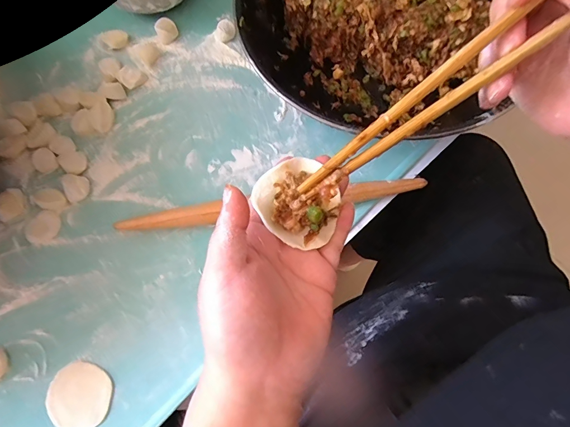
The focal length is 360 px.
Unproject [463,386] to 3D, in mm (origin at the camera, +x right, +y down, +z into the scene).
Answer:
(94, 91, 188)

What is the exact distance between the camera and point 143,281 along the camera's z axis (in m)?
0.372

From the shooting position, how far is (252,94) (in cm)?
43.2

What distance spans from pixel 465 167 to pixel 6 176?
54.9cm

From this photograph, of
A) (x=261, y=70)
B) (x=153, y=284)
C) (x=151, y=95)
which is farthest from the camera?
(x=151, y=95)

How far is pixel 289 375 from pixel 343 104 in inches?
12.83

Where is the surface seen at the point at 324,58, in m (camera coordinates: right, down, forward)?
(0.048, -0.188, 0.432)

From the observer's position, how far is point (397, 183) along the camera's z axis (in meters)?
0.376

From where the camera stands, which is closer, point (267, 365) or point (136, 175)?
point (267, 365)

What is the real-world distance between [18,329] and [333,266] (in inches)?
13.34

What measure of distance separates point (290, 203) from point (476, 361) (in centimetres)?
13.8

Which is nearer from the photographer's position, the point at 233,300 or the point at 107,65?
the point at 233,300

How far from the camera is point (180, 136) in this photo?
416mm

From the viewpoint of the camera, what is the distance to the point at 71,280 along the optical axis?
37.3cm

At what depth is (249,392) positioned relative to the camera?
177 mm

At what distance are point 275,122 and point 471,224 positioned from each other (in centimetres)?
27.0

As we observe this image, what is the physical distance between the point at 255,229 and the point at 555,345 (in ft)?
0.549

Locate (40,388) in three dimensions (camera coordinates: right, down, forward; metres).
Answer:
(-0.238, 0.170, 0.347)

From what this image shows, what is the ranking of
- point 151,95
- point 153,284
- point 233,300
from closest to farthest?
point 233,300, point 153,284, point 151,95

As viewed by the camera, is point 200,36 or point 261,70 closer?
point 261,70

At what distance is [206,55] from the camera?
1.468 ft

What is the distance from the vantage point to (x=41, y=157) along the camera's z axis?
401mm

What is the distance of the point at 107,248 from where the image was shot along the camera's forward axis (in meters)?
0.380
